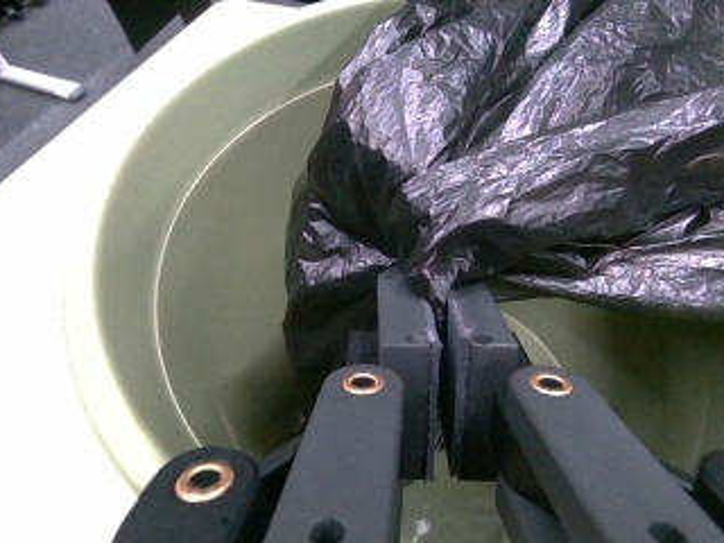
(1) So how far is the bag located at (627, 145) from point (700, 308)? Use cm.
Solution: 3.3
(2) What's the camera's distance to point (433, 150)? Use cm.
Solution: 10.0
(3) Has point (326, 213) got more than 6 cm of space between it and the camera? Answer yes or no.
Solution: Yes.
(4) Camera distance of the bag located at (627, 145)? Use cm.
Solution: 8.7
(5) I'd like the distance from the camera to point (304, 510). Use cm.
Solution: 5.0
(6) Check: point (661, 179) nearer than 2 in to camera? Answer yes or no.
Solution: No.
